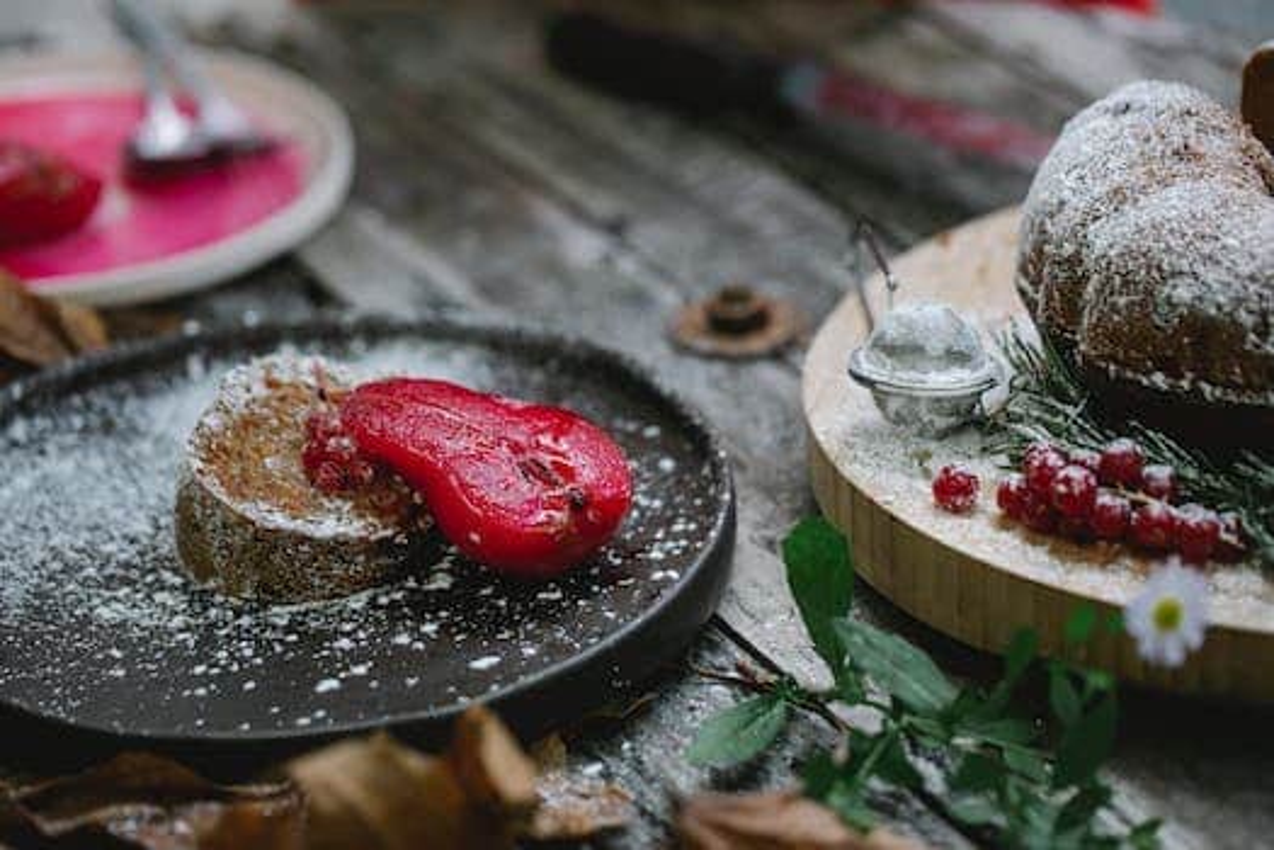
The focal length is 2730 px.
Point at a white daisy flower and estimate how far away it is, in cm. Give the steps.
Location: (1168, 615)
Edge pixels: (1156, 664), (1180, 562)
Size in pixels = sqrt((1180 - 1156)^2 + (664 - 562)^2) = 105 px
True size ≈ 2.8 cm
Depth = focal length * true size / size in pixels = 2730 * 2.8 / 105 = 72.8 cm
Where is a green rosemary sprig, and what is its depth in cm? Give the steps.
Location: (1078, 428)
Edge pixels: (1010, 382), (1272, 513)
Size in pixels = sqrt((1272 - 1010)^2 + (513 - 382)^2) = 293 px
True size ≈ 9.0 cm
Depth = focal length * true size / size in pixels = 2730 * 9.0 / 293 = 83.9 cm
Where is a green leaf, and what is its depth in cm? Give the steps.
Location: (821, 581)
Edge pixels: (811, 518), (833, 671)
Size in pixels = sqrt((833 - 811)^2 + (671 - 518)^2) = 155 px
True size ≈ 4.4 cm
Depth = focal length * true size / size in pixels = 2730 * 4.4 / 155 = 77.5 cm
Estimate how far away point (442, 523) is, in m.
0.83
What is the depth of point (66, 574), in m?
0.87
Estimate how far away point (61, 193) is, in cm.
109.5
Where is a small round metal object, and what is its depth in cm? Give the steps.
Location: (933, 370)
Edge pixels: (865, 343), (984, 392)
Size in pixels = sqrt((984 - 865)^2 + (392 - 343)^2) = 129 px
True size ≈ 4.0 cm
Depth = focal length * true size / size in pixels = 2730 * 4.0 / 129 = 84.7 cm
